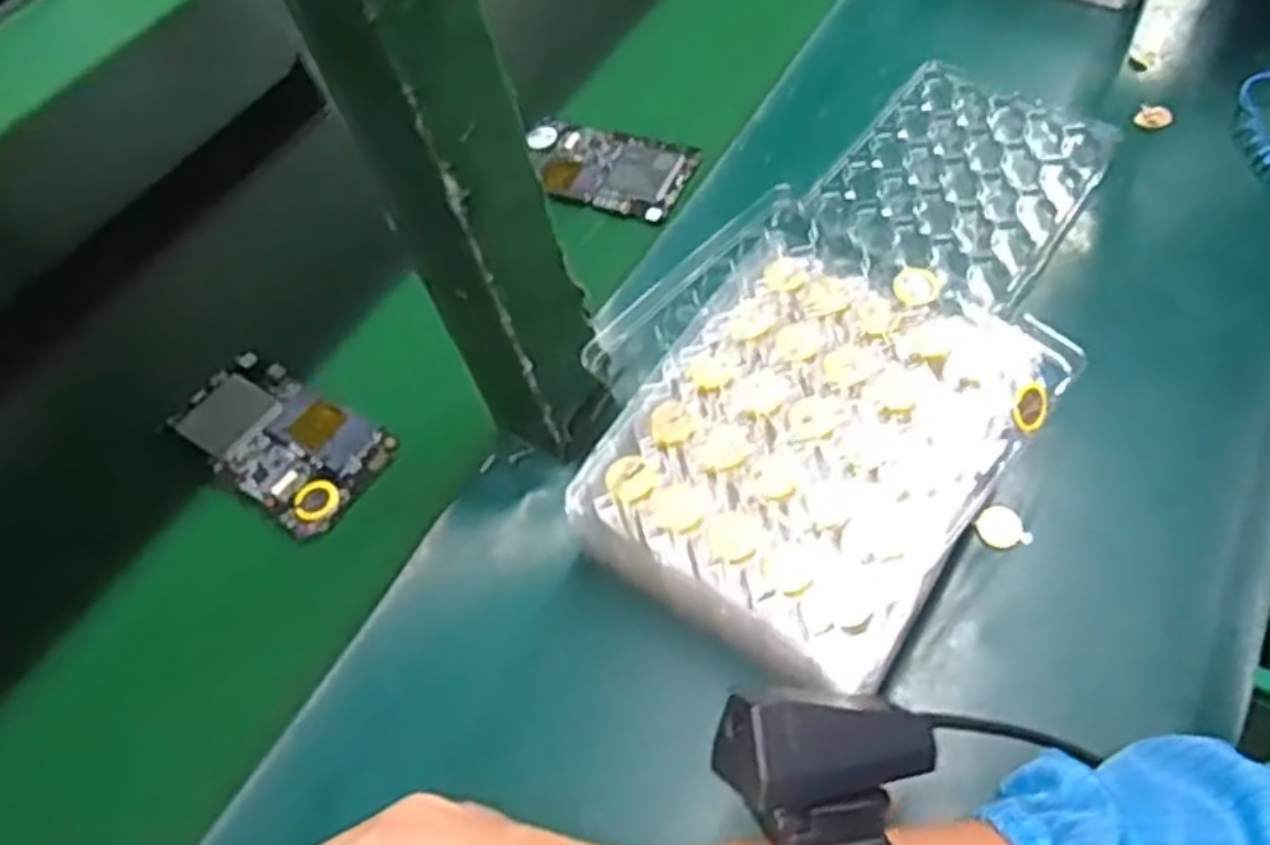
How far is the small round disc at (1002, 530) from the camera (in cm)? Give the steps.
Edges: (986, 508), (1013, 548)
Actual size ≈ 2.3 cm
Size in pixels = √((1013 - 986)² + (548 - 508)²) = 48 px
Focal length ≈ 950 px
Distance = focal length · actual size / size in pixels = 950 · 2.3 / 48 = 45.5 cm
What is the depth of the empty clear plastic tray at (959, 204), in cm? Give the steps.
Edges: (801, 212), (1119, 136)
Actual size ≈ 20.1 cm
Size in pixels = √((1119 - 801)² + (212 - 136)²) = 327 px
Distance = focal length · actual size / size in pixels = 950 · 20.1 / 327 = 58.4 cm
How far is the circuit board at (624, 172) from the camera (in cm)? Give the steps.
Edges: (526, 138), (692, 180)
Actual size ≈ 11.1 cm
Size in pixels = √((692 - 526)² + (180 - 138)²) = 171 px
Distance = focal length · actual size / size in pixels = 950 · 11.1 / 171 = 61.7 cm
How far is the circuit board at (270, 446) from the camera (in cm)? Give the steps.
Edges: (209, 381), (358, 498)
Actual size ≈ 10.2 cm
Size in pixels = √((358 - 209)² + (498 - 381)²) = 189 px
Distance = focal length · actual size / size in pixels = 950 · 10.2 / 189 = 51.3 cm
